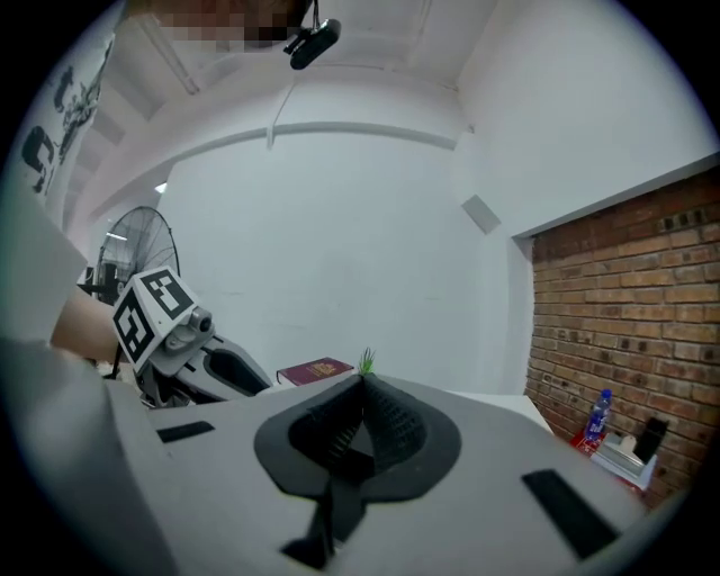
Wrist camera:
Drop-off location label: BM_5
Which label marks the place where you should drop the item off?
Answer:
The drop-off location is labelled BM_5.
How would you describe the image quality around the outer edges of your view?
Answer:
Dark and distorted by the fisheye lens
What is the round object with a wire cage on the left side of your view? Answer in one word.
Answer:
Fan
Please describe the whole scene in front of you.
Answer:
A grey and black gripper fills the lower part of a round fisheye view, with a dark red book and a bit of green plant just beyond it. On the left, a person's arm is next to another device carrying black and white square markers, with a large fan behind it. The room has plain white walls, and on the right there is a brick section with a bottle and some other items in front of it.
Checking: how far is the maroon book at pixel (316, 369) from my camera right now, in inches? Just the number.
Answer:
23.6
